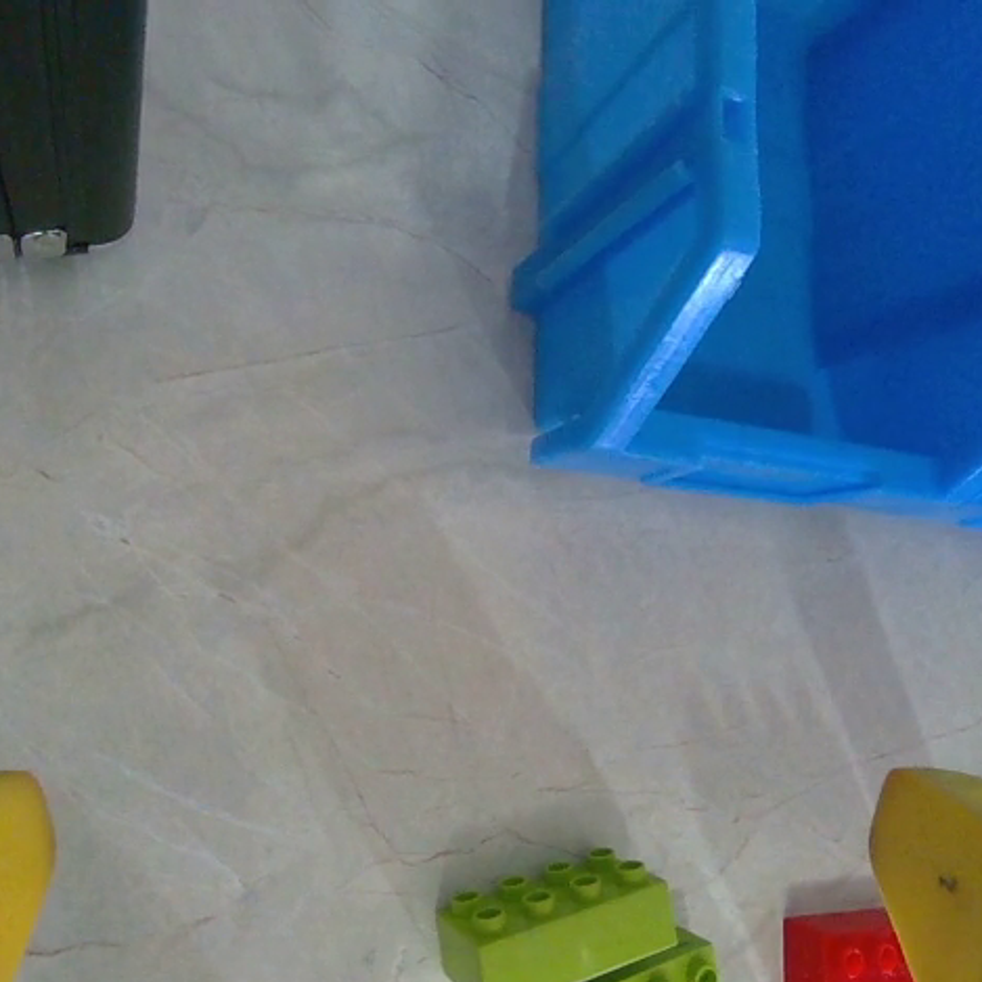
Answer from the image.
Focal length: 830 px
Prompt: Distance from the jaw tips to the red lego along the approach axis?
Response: 115 millimeters

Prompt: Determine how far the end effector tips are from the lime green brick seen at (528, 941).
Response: 159 millimeters

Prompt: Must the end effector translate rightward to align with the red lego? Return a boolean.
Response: true

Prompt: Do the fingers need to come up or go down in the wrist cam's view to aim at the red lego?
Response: down

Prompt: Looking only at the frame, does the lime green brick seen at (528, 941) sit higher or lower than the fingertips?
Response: lower

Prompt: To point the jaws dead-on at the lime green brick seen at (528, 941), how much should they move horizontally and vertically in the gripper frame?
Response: right: 20 millimeters, down: 134 millimeters

